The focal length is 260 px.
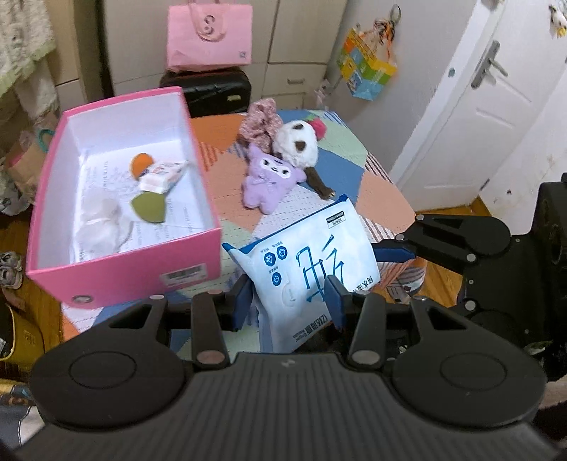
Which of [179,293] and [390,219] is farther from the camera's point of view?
[390,219]

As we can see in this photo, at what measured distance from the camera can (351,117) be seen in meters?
1.174

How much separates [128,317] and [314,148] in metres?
0.383

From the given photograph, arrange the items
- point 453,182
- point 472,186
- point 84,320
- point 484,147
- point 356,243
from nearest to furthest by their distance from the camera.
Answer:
point 356,243 < point 84,320 < point 484,147 < point 453,182 < point 472,186

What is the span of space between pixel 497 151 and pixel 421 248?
1.451 metres

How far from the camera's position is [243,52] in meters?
0.841

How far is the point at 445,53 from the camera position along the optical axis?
616 mm

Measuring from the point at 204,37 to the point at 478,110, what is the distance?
1108mm

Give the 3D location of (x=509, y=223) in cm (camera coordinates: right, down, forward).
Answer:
(144.8, 3.5, 126.1)

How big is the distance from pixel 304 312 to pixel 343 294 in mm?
45

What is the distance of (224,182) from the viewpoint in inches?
15.98

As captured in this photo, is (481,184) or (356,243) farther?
(481,184)

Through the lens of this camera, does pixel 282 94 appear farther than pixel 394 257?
Yes

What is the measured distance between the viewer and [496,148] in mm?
1064

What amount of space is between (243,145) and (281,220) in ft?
0.573

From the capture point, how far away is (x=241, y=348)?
26.8 cm

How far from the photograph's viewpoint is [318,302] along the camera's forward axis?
6.19 inches

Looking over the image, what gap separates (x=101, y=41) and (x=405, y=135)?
1395 mm

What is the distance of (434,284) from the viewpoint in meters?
1.160

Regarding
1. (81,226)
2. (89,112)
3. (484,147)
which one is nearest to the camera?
(81,226)

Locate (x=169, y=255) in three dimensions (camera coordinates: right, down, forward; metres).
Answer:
(-0.105, 0.033, 0.221)

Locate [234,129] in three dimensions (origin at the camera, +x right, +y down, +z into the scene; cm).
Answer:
(-10.0, -17.2, 48.9)

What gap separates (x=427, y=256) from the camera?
0.188 m
